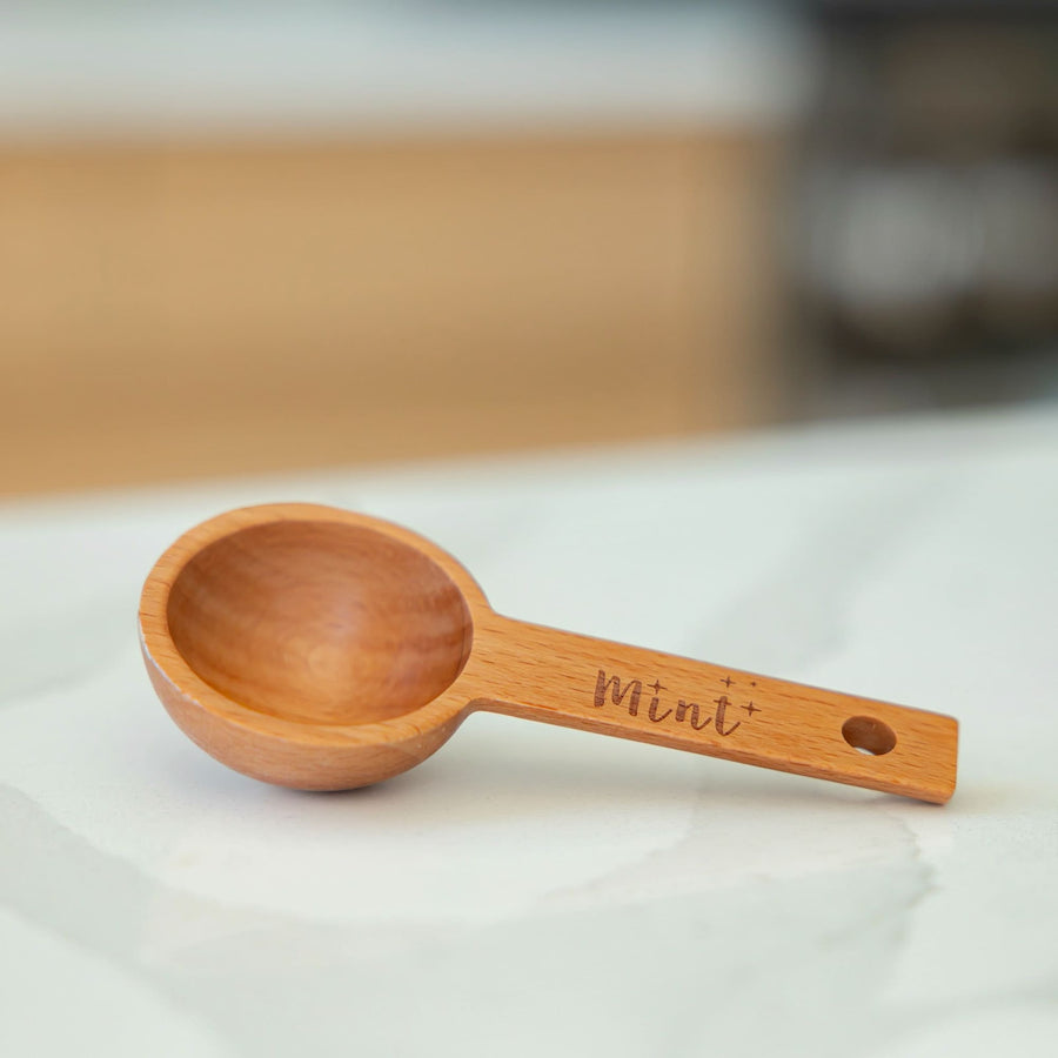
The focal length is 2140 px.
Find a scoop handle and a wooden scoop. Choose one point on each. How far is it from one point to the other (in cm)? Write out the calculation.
Scoop handle: at (710, 711), depth ≈ 26.8 cm
Wooden scoop: at (434, 656), depth ≈ 27.8 cm
Gap in the image plane ≈ 3.6 cm
Depth gap = 27.8 − 26.8 = 1.0 cm
Total distance = √(gap in the image plane² + depth gap²) = √(3.6² + 1.0²) = 3.7 cm
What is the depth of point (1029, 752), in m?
0.290
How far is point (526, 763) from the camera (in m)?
0.283
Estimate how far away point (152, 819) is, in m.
0.265
